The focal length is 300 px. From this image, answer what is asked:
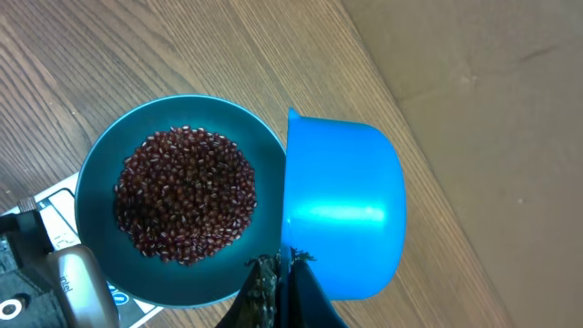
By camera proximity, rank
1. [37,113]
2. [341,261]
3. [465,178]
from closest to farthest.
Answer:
[341,261] < [37,113] < [465,178]

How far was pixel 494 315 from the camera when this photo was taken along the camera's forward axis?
1.782ft

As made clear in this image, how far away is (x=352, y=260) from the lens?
103 millimetres

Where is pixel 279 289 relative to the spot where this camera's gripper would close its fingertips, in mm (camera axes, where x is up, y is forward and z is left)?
(4, -22, 2)

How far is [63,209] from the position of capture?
262 mm

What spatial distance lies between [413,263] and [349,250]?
421 millimetres

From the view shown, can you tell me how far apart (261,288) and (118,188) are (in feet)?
0.77

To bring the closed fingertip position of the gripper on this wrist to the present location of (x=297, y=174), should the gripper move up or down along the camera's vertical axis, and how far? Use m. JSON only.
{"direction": "up", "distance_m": 0.031}

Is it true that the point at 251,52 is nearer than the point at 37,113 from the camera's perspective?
No

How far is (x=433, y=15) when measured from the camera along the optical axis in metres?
0.36

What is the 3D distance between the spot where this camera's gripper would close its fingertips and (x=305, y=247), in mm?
10

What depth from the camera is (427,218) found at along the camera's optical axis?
0.48 meters

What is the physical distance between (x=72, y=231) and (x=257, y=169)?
0.581 feet

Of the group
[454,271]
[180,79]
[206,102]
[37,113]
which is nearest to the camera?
[206,102]

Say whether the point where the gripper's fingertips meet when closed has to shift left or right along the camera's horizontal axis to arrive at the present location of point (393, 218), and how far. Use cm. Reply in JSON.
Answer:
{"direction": "right", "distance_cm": 3.7}

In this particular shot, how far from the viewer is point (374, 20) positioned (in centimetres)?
41.7

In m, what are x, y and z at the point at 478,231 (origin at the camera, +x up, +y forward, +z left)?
(-0.118, 0.501, -0.324)

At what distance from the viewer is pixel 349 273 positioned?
105 mm

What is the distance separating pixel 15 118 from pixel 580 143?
0.57 meters

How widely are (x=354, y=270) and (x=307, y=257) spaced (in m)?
0.02

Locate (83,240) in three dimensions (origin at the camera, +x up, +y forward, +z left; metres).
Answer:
(-0.054, 0.202, 0.142)

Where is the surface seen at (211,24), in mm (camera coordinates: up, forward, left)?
(165, 352, 92)

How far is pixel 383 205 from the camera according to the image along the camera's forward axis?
0.344ft

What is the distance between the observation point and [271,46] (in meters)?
0.38

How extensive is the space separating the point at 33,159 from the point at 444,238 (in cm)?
56.6

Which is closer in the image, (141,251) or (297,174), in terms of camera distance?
(297,174)

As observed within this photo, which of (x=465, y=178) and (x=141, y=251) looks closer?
(x=141, y=251)
